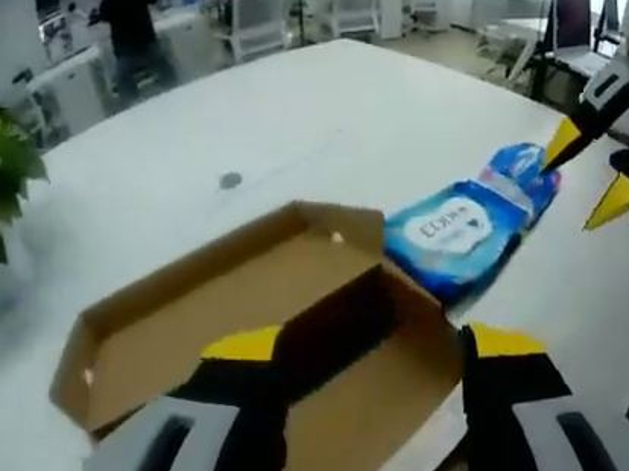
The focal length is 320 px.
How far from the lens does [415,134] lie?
1.746 feet

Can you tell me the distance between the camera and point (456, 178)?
0.440 m

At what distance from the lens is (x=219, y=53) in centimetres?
244.8

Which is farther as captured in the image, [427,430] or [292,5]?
[292,5]

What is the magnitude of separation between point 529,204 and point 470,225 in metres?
0.105

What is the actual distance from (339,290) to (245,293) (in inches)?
4.54

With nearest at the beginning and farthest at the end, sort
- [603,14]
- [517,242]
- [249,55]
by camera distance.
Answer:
[517,242]
[603,14]
[249,55]

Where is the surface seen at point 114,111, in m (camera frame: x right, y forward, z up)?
(-1.843, 2.309, 0.980)

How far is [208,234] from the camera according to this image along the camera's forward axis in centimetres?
42.0

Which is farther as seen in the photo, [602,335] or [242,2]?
[242,2]

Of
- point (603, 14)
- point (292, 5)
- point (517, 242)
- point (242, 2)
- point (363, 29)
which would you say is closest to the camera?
point (517, 242)

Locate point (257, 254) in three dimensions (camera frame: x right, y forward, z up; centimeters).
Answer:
(-6.6, 36.7, -2.3)

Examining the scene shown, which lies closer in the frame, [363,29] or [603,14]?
[603,14]

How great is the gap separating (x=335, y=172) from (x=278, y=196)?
0.095m

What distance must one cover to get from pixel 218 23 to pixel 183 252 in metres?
2.850

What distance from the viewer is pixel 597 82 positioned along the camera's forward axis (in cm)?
14.6

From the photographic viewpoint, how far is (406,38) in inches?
139.76

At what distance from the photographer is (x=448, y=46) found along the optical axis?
3256 millimetres

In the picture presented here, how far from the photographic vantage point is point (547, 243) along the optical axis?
1.091ft

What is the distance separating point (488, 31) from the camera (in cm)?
183.6

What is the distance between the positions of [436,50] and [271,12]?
2.107m

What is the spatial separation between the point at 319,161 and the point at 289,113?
0.658 feet

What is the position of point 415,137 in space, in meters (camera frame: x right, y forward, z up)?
(0.176, 0.526, 0.172)
